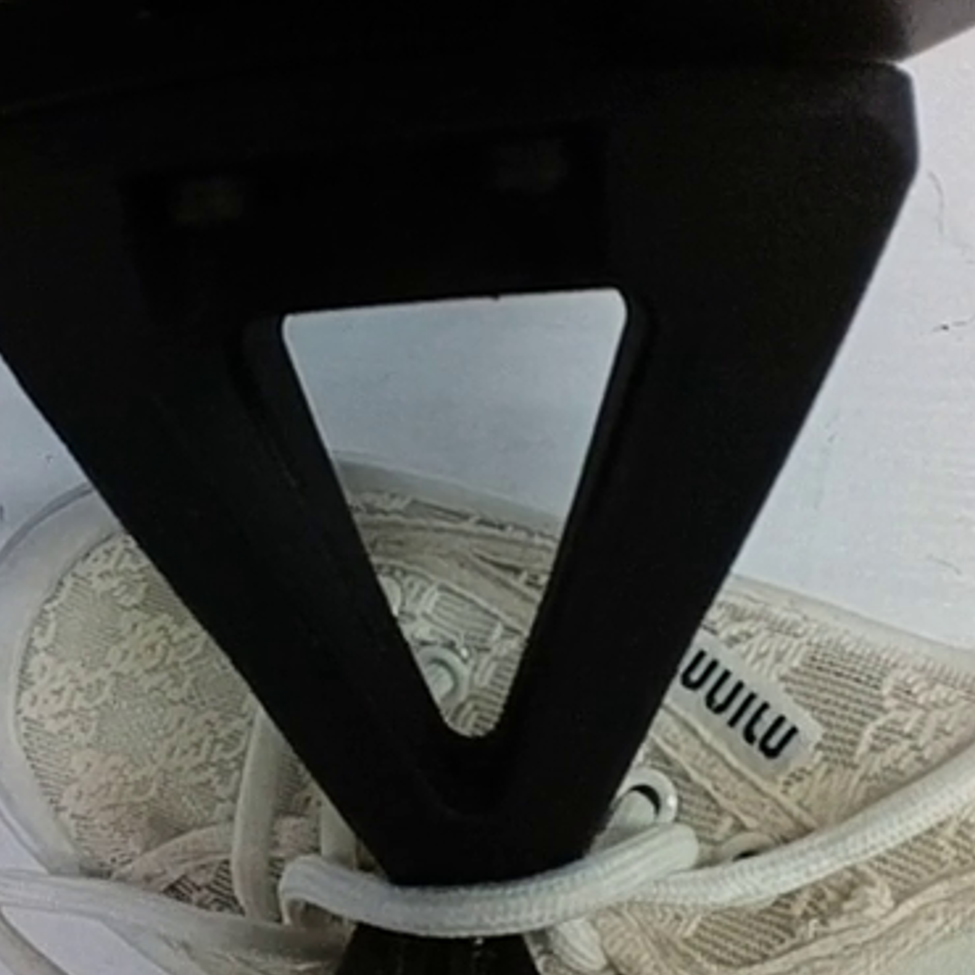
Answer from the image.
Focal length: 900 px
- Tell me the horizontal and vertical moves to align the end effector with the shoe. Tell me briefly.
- 4.5 cm right and 1.8 cm up in the gripper's frame.
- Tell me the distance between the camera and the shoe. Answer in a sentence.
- It's roughly 7.5 cm from the lens.
